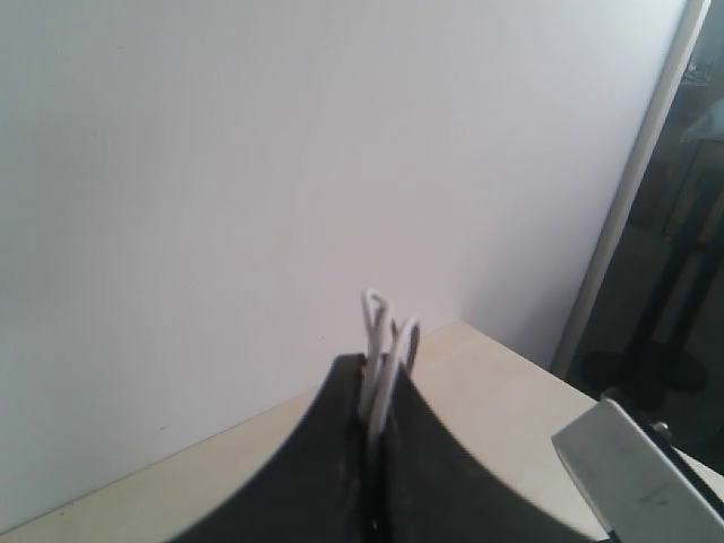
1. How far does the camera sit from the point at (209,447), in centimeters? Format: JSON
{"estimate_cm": 61.8}
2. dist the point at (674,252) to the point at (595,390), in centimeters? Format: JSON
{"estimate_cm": 58.4}
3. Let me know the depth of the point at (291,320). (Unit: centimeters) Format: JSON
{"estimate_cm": 64.5}
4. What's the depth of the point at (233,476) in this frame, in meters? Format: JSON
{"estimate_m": 0.588}
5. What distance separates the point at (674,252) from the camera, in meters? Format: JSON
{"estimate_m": 2.065}
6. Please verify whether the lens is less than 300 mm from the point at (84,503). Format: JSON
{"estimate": false}
